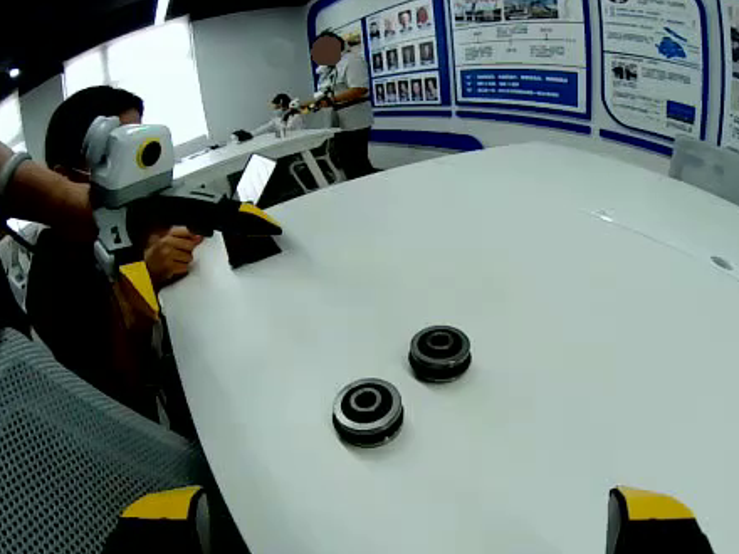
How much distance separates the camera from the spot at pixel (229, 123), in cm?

374.3 centimetres.

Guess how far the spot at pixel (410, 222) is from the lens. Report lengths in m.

The camera is 0.499 metres from the spot at pixel (410, 222).

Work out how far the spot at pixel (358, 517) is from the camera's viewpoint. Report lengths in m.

Approximately 0.154 metres.

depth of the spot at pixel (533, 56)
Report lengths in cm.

189.9 centimetres from the camera.

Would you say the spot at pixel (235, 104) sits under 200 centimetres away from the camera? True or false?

false

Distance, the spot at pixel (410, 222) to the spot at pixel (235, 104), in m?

Looks like 4.115 metres.

